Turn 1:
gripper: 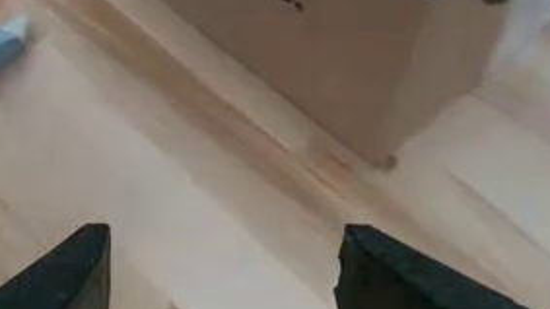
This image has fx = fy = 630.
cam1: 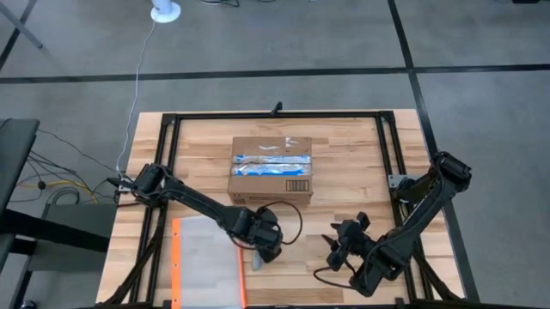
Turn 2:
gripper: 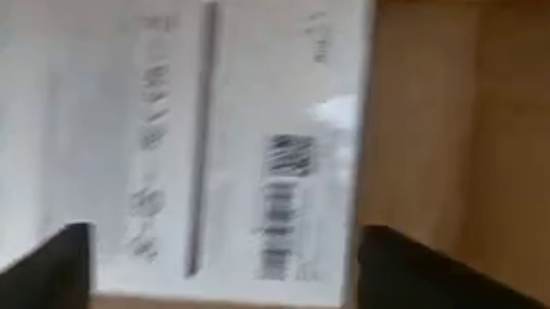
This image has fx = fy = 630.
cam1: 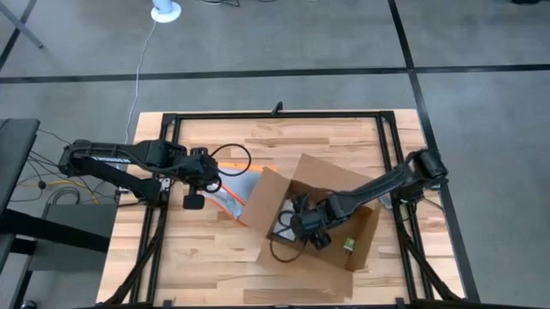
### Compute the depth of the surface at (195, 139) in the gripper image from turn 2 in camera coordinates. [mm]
180 millimetres

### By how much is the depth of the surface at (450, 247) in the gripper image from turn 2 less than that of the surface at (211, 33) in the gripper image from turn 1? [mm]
147 millimetres

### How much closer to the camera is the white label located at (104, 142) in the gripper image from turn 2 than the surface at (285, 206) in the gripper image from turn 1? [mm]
121 millimetres

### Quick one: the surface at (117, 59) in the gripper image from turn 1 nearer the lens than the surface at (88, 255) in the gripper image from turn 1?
nope

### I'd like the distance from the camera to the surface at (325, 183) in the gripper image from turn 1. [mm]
307 millimetres

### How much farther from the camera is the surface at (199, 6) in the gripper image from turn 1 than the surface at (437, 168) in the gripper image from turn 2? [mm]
139 millimetres

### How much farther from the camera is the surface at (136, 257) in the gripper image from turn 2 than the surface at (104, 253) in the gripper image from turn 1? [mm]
93 millimetres

